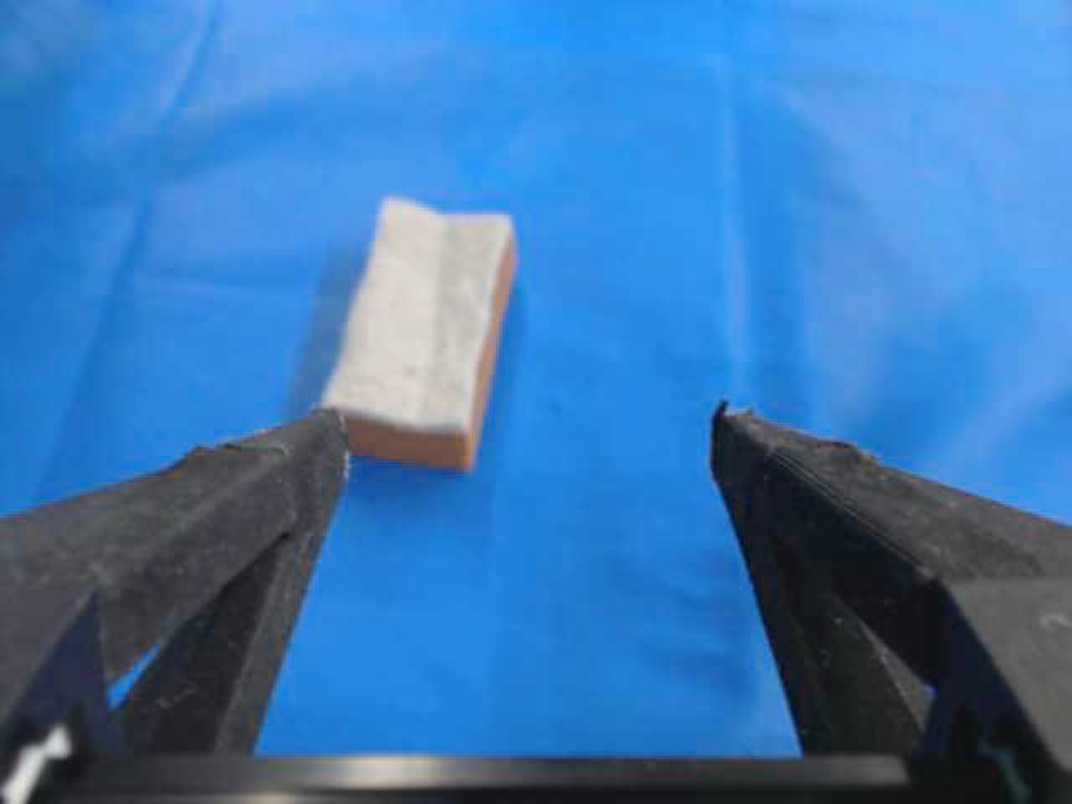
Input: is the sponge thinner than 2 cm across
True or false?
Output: False
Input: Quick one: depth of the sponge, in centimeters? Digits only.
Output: 38.0
